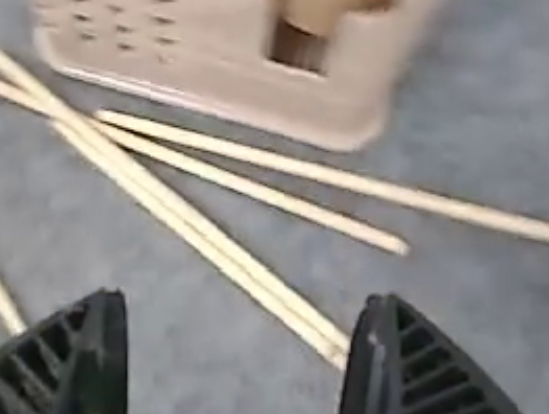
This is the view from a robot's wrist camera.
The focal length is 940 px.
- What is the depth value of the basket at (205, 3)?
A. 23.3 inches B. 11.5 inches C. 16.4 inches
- B
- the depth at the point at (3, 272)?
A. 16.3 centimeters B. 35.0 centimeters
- B
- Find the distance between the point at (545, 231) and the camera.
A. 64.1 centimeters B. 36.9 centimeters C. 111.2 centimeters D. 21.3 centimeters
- B
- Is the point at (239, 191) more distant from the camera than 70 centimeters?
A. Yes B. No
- B
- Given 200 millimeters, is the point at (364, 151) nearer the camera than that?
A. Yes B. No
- B
